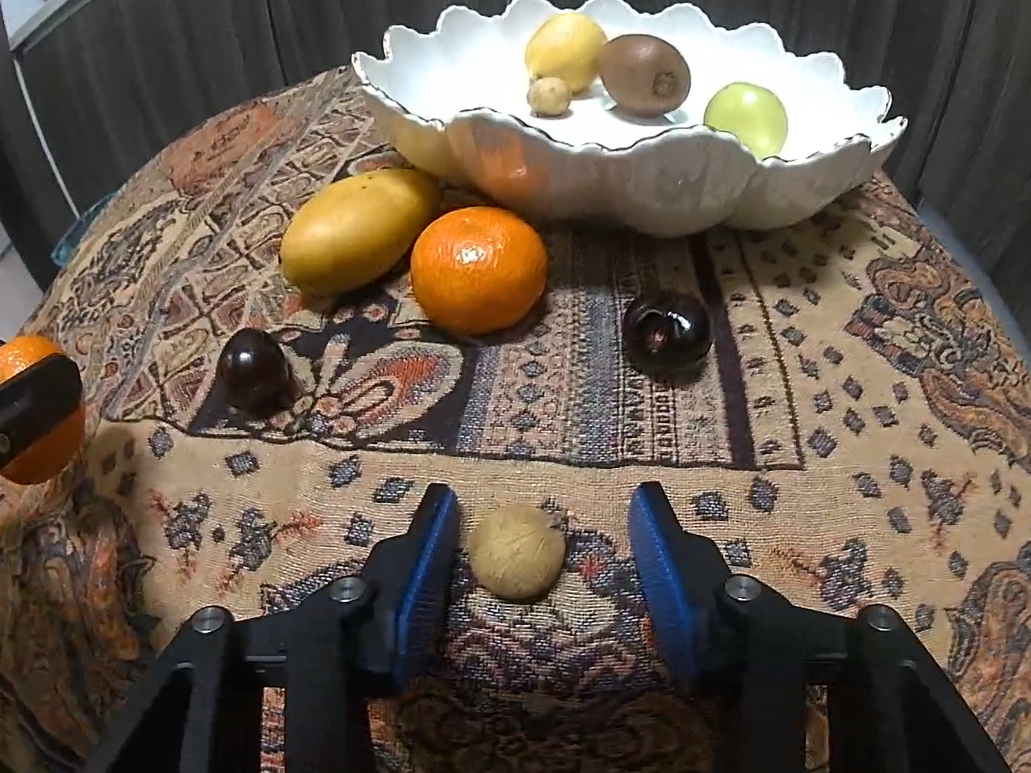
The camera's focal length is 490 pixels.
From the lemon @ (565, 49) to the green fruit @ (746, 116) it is 12.4 cm.
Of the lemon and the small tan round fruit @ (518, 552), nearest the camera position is the small tan round fruit.
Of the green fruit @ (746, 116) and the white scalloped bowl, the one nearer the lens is the white scalloped bowl.
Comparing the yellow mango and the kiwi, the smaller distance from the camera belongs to the yellow mango.
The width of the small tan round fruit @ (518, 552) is 2.2 cm.
